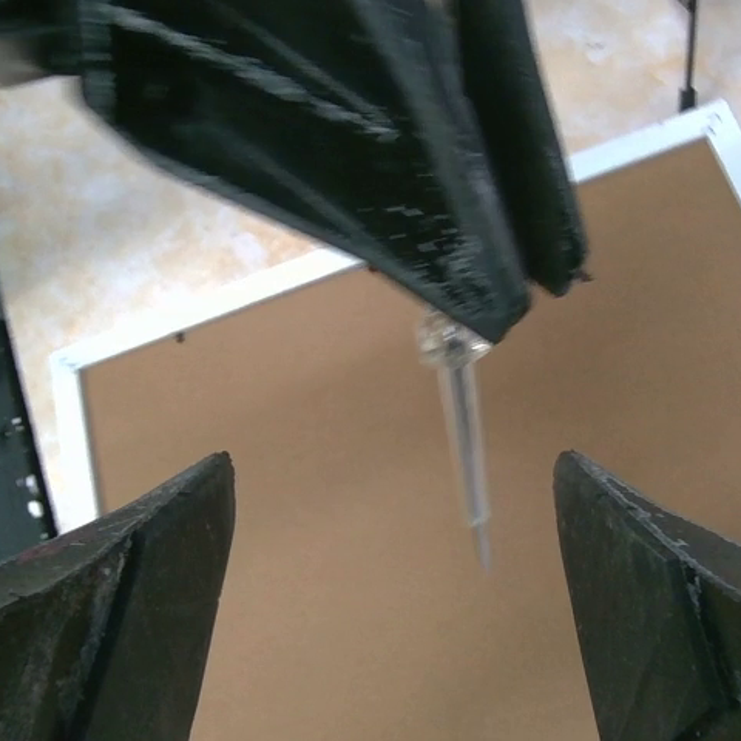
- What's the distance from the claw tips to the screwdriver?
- 44 millimetres.
